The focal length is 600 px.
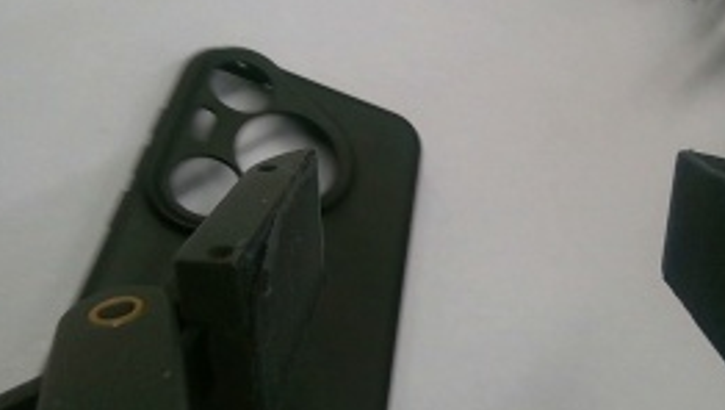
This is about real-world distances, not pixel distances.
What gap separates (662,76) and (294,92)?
205 millimetres

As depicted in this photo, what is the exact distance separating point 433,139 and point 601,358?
0.314ft

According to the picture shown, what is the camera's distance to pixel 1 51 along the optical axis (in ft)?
0.574

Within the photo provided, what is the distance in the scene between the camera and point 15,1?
0.183m

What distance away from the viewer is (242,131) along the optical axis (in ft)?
0.614

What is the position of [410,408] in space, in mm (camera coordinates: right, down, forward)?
(14, 56, 167)

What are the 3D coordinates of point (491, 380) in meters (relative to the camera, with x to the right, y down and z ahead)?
(0.039, 0.053, 0.179)

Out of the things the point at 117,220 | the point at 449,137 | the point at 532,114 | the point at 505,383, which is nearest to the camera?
the point at 117,220

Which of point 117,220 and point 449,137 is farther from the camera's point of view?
point 449,137

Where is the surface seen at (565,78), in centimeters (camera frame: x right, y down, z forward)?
(9.2, -5.7, 26.0)

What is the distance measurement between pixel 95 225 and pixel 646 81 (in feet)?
0.822

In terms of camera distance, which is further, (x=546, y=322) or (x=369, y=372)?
(x=546, y=322)

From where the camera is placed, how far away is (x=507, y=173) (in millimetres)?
221

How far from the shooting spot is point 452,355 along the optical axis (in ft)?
0.586

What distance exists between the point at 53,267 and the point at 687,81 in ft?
0.969

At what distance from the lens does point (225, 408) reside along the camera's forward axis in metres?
0.078

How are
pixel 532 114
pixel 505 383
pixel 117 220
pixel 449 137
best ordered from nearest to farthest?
pixel 117 220, pixel 505 383, pixel 449 137, pixel 532 114

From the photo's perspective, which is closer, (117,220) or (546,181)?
(117,220)

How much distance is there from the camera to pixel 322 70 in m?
0.212

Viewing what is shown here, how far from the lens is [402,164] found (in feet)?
0.636

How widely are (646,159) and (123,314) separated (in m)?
0.239

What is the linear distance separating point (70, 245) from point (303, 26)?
109mm

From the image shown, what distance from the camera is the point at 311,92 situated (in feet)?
0.640
